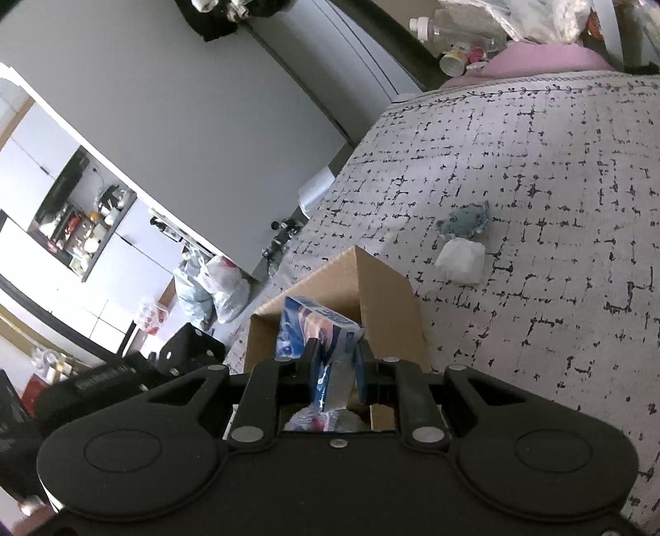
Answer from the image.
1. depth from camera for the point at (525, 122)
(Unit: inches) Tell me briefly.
It's 12.7 inches away.
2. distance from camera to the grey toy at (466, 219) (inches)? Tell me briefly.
Close to 11.6 inches.
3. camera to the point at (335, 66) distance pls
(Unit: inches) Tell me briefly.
Around 45.7 inches.
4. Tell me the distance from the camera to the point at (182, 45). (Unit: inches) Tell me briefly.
It's about 37.4 inches away.
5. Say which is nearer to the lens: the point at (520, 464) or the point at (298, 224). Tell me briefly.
Pretty sure it's the point at (520, 464).
